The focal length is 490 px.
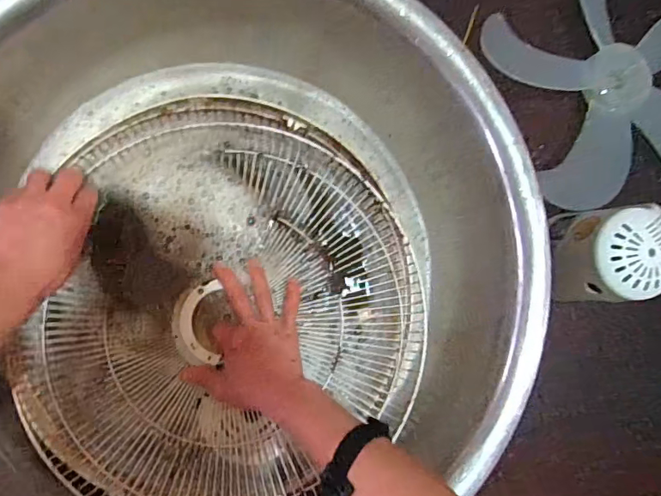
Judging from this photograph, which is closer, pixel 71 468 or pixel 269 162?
pixel 71 468

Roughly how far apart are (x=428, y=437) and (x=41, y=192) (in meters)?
0.50

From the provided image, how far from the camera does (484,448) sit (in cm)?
48.1

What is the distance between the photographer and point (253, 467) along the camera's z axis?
1.721 ft

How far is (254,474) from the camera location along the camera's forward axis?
1.707ft

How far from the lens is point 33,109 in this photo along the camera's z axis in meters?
0.66

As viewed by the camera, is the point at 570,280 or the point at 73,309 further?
the point at 570,280

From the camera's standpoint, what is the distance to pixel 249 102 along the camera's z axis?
1.851 ft

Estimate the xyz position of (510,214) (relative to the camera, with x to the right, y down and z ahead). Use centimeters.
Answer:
(17.7, -3.2, 50.7)

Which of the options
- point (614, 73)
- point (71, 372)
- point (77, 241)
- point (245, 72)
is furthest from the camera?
point (614, 73)

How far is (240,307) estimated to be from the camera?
56.5cm

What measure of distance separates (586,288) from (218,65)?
1.683 ft

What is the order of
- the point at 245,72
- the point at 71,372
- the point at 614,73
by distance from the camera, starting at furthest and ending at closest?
the point at 614,73
the point at 245,72
the point at 71,372

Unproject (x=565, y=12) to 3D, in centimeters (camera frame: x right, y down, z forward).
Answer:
(29.9, -30.2, 67.0)

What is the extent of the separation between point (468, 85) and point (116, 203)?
0.40 meters

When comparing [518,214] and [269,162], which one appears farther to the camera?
[269,162]

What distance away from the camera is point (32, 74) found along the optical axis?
2.092 ft

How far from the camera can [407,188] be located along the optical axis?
0.62 metres

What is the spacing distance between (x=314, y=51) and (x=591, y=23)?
360mm

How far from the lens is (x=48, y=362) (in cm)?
52.1

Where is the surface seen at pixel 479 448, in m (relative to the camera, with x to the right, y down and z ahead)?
(0.144, 0.197, 0.486)

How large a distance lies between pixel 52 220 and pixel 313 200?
28.4cm

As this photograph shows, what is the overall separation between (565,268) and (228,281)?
413 mm
